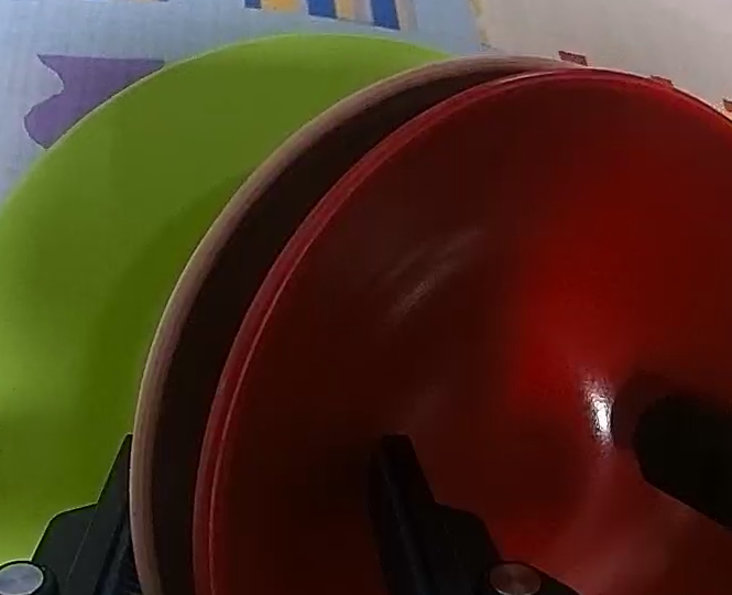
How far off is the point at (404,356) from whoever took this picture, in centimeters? approx. 12.0 cm
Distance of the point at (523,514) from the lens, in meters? approx. 0.132 m
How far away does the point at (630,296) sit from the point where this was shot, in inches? approx. 5.1 in
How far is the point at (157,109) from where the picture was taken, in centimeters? approx. 15.4 cm
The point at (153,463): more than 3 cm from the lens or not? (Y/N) Y
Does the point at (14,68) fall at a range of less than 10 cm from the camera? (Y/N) N
